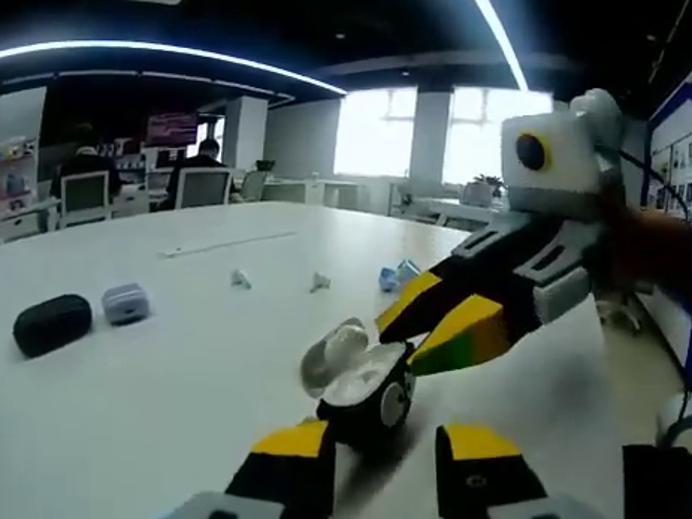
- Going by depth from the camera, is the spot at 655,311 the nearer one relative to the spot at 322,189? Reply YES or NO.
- YES
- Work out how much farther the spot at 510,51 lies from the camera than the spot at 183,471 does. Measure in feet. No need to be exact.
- 8 feet
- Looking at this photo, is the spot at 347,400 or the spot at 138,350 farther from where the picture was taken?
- the spot at 138,350
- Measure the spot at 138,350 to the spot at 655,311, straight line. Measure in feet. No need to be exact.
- 11 feet
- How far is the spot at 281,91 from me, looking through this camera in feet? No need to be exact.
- 19 feet
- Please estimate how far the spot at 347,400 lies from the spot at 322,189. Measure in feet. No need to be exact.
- 14 feet
